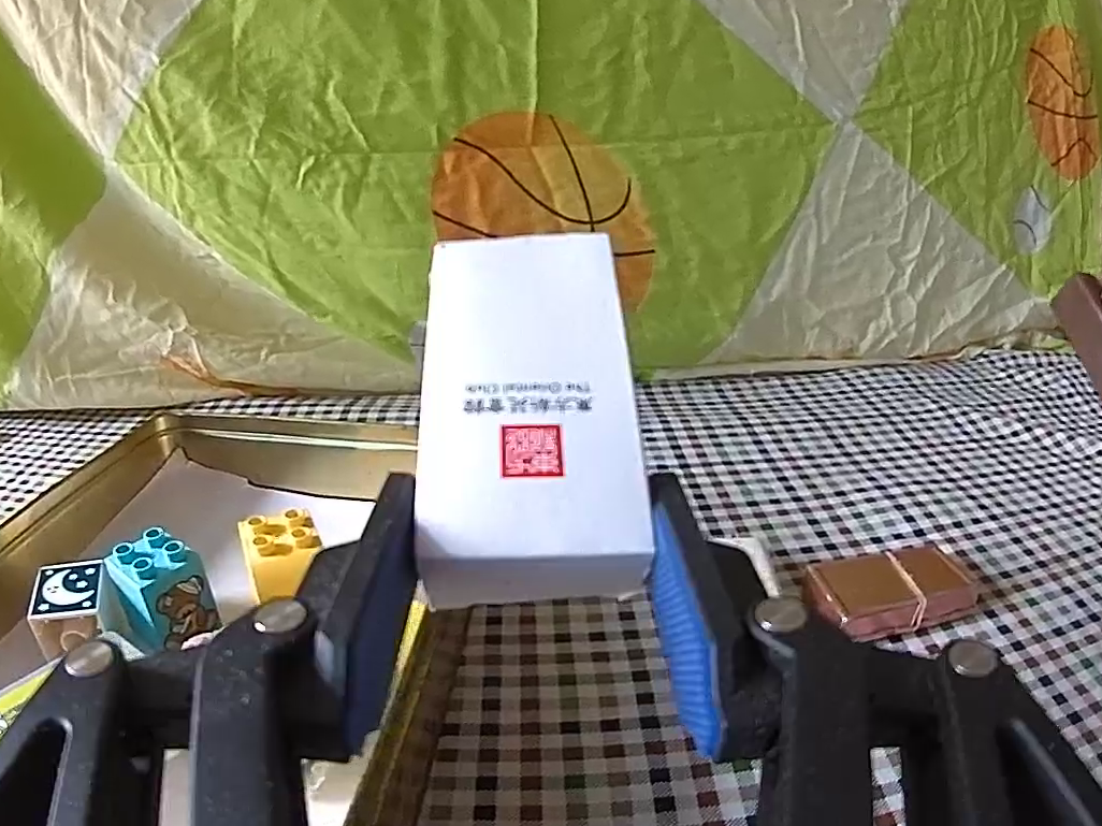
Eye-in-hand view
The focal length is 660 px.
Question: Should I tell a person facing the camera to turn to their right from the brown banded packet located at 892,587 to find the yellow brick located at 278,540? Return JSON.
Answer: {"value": "yes"}

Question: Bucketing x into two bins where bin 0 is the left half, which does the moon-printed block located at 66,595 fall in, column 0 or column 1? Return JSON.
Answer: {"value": "column 0"}

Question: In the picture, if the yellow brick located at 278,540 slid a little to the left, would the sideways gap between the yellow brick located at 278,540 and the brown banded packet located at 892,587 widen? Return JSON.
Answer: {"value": "yes"}

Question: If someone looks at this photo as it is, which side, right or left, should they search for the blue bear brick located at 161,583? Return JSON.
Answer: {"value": "left"}

